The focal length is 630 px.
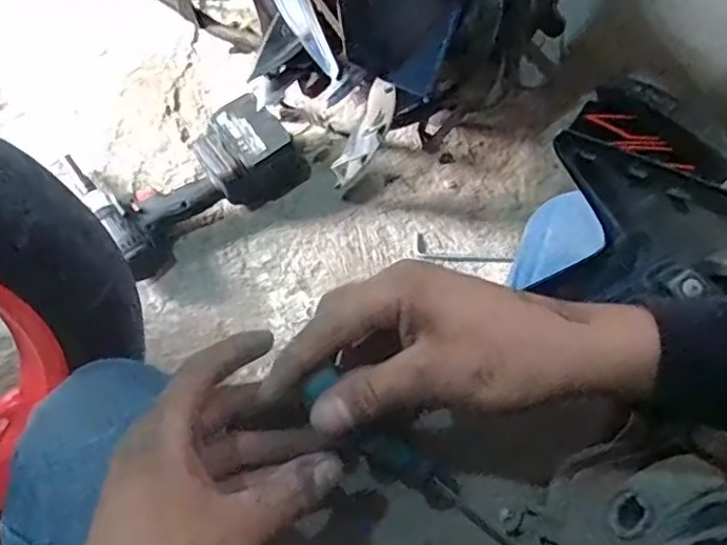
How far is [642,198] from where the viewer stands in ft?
1.168

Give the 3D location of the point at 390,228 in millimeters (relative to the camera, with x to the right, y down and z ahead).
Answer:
(33, -54, 779)

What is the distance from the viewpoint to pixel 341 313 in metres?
0.271

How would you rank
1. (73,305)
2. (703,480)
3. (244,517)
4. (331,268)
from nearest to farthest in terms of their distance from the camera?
(244,517), (703,480), (73,305), (331,268)

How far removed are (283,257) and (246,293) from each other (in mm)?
63

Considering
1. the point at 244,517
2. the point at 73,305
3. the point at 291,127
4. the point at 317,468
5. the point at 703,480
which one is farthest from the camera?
the point at 291,127

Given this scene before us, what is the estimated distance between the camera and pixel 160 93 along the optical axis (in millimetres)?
877

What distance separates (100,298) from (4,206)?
0.112 metres

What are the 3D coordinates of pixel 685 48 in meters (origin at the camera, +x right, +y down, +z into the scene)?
(0.360, -0.251, 0.718)

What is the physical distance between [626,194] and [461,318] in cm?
15.9

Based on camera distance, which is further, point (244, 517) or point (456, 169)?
point (456, 169)

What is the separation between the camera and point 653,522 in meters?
0.324

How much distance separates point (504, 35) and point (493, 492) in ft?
1.488

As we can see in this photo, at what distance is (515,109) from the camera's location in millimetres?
884

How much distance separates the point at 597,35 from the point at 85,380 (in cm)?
70.2

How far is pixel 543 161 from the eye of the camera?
2.655 feet

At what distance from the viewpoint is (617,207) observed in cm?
36.1

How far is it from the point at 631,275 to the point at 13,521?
43.2 cm

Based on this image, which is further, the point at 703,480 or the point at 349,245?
the point at 349,245

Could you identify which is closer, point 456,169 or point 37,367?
point 37,367

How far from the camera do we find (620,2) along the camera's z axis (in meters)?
0.746

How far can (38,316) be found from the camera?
1.533 feet

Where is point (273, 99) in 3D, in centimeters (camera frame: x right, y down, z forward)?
(-10.9, -20.7, 74.4)
